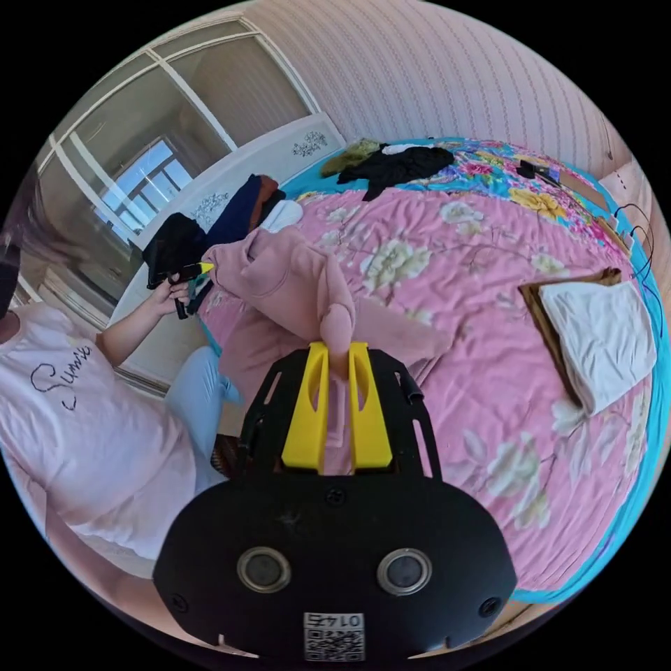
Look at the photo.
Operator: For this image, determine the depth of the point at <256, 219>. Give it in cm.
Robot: 60
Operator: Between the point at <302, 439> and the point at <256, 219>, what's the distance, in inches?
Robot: 31
